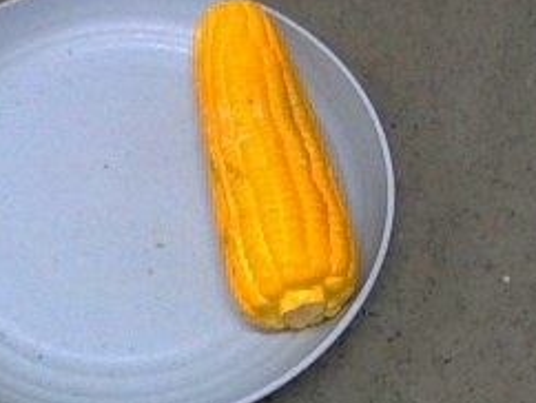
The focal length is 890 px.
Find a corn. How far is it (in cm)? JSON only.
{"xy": [284, 220], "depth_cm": 32.4}
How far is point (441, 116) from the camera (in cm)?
42.3
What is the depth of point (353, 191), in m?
0.371
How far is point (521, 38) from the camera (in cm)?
46.0
